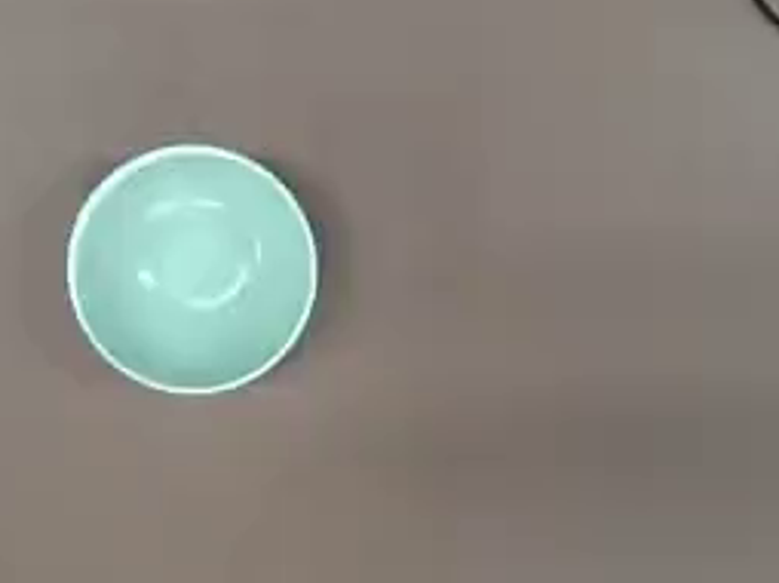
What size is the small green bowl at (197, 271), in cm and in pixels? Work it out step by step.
Real size ≈ 12.5 cm
Edges: (65, 270), (317, 270)
Size in pixels = 317 - 65 = 252 px
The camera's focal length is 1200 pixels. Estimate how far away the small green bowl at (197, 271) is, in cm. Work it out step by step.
Depth = focal length * real size / size in pixels = 1200 * 12.5 / 252 = 59.5 cm
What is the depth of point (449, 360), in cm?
63.6
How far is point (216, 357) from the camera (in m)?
0.611
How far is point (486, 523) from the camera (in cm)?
64.8
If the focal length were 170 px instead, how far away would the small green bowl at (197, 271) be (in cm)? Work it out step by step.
Depth = focal length * real size / size in pixels = 170 * 12.5 / 252 = 8.4 cm
